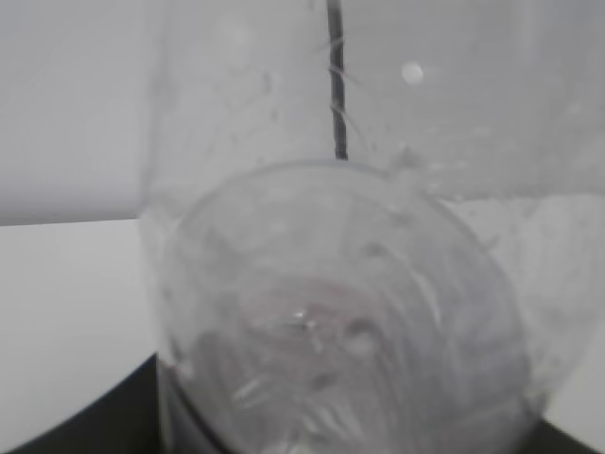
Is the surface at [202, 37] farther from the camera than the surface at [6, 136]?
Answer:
No
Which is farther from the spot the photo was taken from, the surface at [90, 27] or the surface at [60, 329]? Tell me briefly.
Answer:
That's the surface at [90, 27].
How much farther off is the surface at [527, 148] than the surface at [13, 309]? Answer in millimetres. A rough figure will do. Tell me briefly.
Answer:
67mm farther.
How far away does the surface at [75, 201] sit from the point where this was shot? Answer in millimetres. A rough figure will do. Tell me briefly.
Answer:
That's 378mm.
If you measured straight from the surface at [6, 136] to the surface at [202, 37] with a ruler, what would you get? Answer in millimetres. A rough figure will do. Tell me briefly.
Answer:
About 175mm apart.
